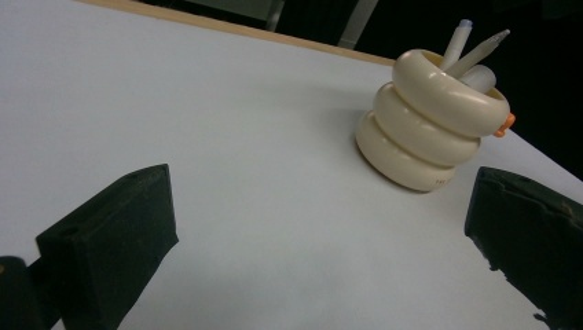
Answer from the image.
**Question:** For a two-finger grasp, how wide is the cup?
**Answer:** 3.7 inches

